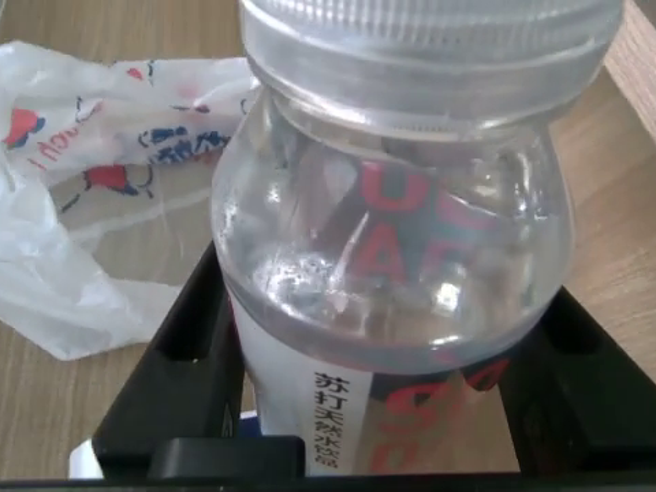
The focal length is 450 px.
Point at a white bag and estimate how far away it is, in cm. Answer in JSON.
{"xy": [52, 230], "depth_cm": 17.9}
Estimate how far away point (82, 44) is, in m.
0.395
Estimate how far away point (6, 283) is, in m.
0.220
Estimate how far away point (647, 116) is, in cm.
21.8
